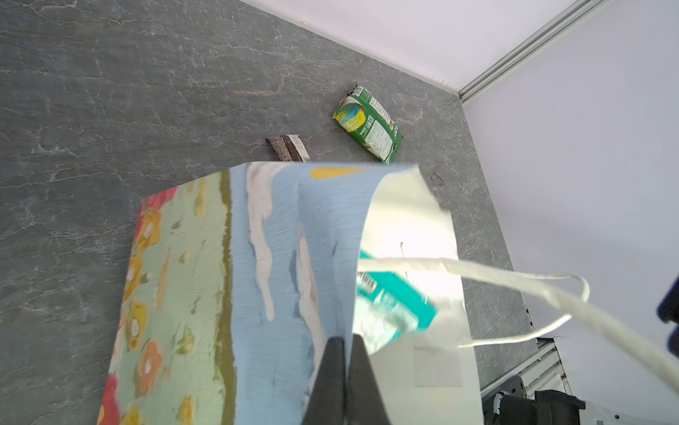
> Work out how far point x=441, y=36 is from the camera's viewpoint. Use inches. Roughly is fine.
26
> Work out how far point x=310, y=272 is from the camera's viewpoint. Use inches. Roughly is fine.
4
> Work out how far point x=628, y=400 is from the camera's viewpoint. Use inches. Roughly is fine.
24
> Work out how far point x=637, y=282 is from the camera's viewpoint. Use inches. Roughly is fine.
23
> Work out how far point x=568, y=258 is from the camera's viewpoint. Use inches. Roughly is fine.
27
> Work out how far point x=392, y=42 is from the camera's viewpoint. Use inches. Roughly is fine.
25
